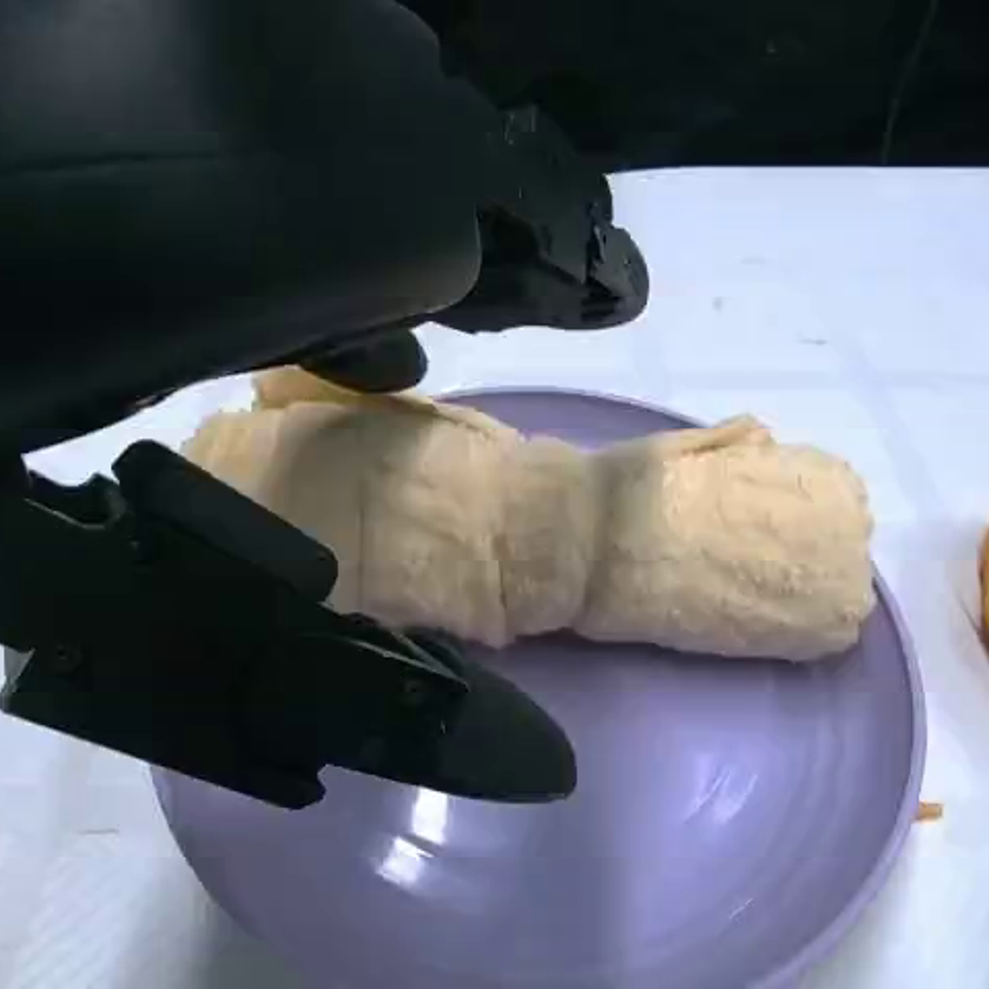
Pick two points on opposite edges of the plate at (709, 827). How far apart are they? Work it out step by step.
Real size ≈ 16.1 cm
Opposite edges: (209, 890), (922, 765)
Apparent size = √((922 - 209)² + (890 - 765)²) = 724 px
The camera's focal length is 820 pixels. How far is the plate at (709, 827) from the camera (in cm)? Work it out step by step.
Depth = focal length · real size / apparent size = 820 · 16.1 / 724 = 18.2 cm
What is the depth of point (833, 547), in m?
0.20
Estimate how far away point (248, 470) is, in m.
0.20
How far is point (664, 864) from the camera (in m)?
0.19
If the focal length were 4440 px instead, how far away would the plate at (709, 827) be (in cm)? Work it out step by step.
Depth = focal length · real size / apparent size = 4440 · 16.1 / 724 = 98.7 cm
